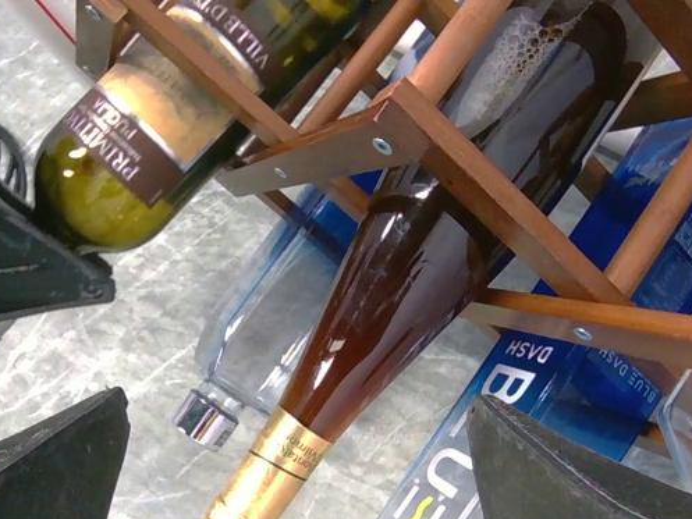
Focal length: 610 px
Q: If arms enter from the left and right edges of the photo and the nearer arm always does the grasp, should the left arm take the chrome bottle cap at (205, 423)?
A: yes
Q: If this photo were placed immediately to the right of another photo, would the chrome bottle cap at (205, 423) be closer to the join than to this photo's outer edge?
A: yes
